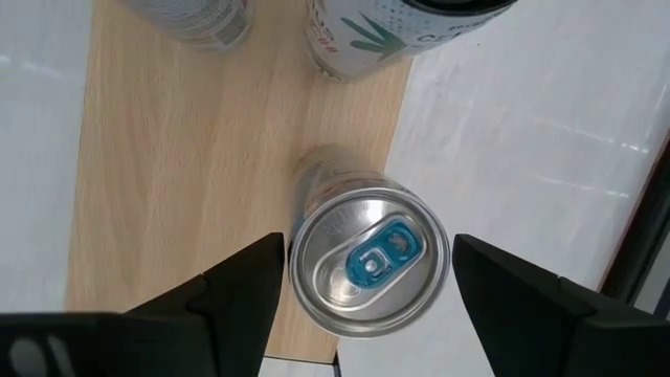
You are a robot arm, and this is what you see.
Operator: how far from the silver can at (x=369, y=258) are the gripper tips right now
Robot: It's 0.4 cm.
